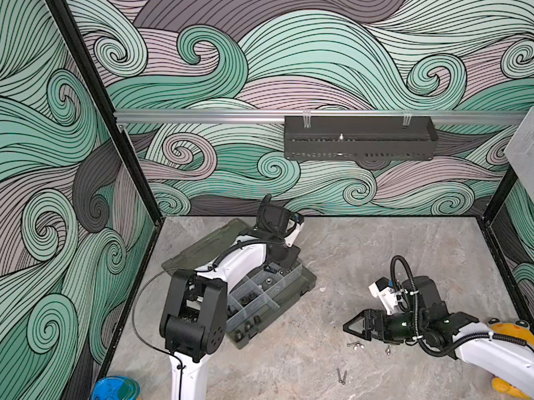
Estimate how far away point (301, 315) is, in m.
0.991
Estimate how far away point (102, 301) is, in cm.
95.8
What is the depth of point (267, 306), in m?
1.005
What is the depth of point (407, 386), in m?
0.862
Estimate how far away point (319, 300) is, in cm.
102.1
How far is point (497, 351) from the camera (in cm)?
54.1
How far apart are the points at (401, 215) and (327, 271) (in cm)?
38.3
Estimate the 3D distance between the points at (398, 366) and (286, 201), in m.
0.650
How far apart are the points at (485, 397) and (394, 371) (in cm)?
22.1
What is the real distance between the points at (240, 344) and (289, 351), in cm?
13.0
